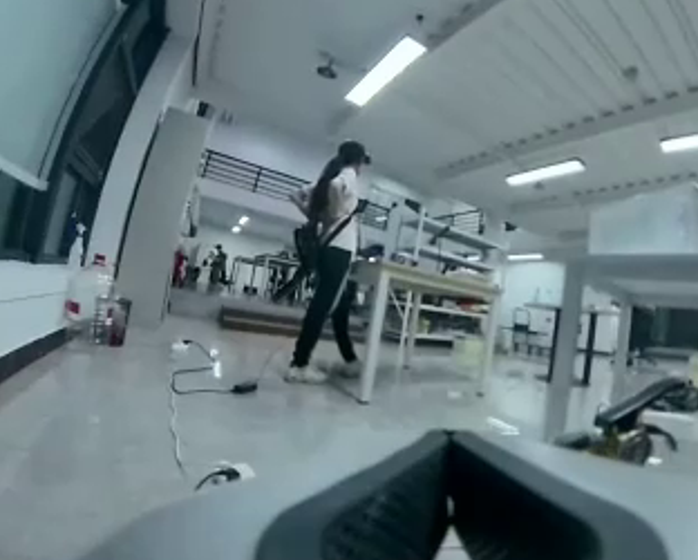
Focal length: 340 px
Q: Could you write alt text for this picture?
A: A person in a cap, white top and dark trousers stands beside a table in a bright indoor workspace with cables on the floor.
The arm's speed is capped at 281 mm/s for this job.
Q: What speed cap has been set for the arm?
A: 281 mm/s
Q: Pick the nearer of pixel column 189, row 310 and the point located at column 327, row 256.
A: the point located at column 327, row 256
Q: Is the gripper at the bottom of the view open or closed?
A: Closed, or very nearly
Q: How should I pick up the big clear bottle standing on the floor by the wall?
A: Grip it gently around the body and keep it upright so it doesn't get squashed or spill.
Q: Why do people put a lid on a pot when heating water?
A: A lid traps heat and steam, so the water boils sooner.
